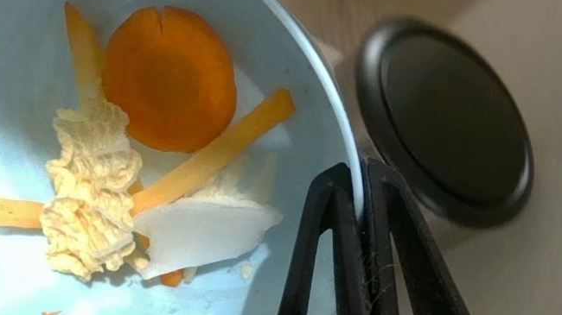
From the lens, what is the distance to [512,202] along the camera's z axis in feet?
1.595

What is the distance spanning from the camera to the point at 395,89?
46.7cm

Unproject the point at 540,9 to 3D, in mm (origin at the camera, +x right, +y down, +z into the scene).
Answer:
(321, -183, 676)

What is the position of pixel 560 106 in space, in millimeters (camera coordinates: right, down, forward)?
(295, -53, 568)

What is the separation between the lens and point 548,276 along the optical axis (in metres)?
0.479

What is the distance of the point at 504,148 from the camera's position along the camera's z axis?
1.678 ft

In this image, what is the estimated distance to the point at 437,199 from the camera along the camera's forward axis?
17.03 inches

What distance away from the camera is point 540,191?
53.8 cm

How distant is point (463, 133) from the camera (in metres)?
0.489

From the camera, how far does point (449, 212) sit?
43.8cm

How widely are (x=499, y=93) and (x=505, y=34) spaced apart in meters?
0.217

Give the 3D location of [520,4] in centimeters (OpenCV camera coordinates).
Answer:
(31.4, -19.9, 71.7)

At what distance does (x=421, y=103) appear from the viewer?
0.476 metres
